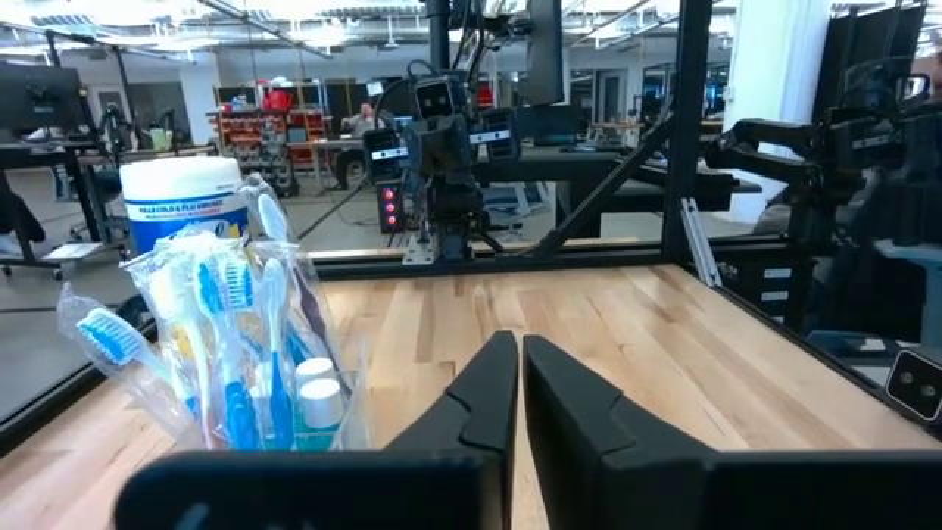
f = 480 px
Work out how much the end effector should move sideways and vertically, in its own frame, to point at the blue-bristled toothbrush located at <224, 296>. Left 13.8cm / down 4.0cm
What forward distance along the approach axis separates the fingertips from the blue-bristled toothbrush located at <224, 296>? ~12.5cm
